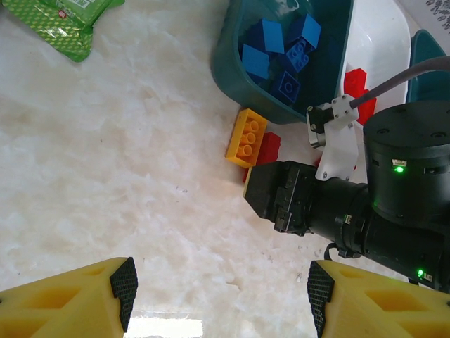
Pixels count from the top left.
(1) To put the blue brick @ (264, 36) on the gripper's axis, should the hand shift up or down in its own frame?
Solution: Up
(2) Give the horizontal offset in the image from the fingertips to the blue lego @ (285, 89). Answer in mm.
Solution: 82 millimetres to the right
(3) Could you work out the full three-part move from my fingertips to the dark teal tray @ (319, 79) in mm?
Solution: 132 millimetres to the right, 20 millimetres up, 325 millimetres forward
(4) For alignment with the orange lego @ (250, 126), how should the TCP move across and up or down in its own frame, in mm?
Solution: 33 millimetres to the right, 25 millimetres down
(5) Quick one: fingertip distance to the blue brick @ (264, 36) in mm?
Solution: About 314 millimetres
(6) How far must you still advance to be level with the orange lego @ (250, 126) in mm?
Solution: About 250 millimetres
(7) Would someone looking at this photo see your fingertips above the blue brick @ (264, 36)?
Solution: No
